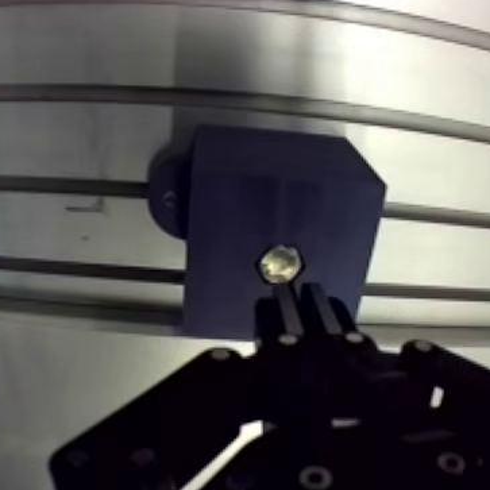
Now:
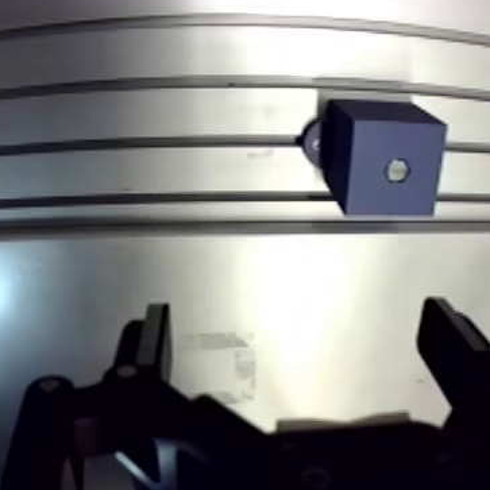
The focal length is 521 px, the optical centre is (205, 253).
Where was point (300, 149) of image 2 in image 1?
[145, 202]
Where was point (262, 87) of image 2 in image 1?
[86, 102]
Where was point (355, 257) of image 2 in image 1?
hidden
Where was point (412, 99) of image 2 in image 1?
[344, 131]
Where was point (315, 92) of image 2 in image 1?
[169, 112]
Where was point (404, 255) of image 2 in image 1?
hidden
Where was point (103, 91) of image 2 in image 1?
out of view
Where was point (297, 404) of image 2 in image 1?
out of view
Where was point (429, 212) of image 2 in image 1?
hidden
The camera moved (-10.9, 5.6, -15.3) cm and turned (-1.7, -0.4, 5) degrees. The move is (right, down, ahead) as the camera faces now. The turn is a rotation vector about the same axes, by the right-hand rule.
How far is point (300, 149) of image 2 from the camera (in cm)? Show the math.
In image 1: (145, 202)
Lens distortion: small
Corrected for the turn = (145, 202) rotated by (1.7, 0.4, -5) degrees = (144, 192)
Parallax in x = 144 - 300 = -156 px
Pixels from centre = 144 - 205 = -61 px
Depth = (focal length · move right - pixels from centre · move ahead) / parallax = (521 · (-10.9) - (-61) · (-15.3)) / (-156) = (-5678.9 - 933.3) / (-156) = -6612.2 / (-156) = 42.4 cm
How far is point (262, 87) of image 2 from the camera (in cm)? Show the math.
In image 1: (86, 102)
Lens distortion: too large to triangulate
Depth ≈ 39.7 cm
